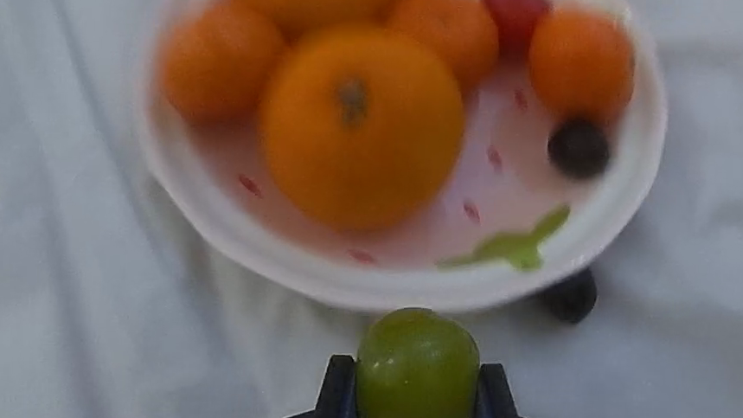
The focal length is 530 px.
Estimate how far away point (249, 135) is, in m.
0.18
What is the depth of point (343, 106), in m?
0.14
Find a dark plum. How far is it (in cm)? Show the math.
Position in the image: (578, 147)
Edges: (579, 118), (579, 180)
Apparent size = 180 - 118 = 62 px
Actual size ≈ 2.2 cm
Depth = focal length * actual size / apparent size = 530 * 2.2 / 62 = 18.8 cm
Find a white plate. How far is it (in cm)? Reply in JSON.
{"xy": [637, 199], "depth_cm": 16.9}
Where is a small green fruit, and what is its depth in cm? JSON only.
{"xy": [418, 378], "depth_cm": 11.3}
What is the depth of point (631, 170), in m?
0.18
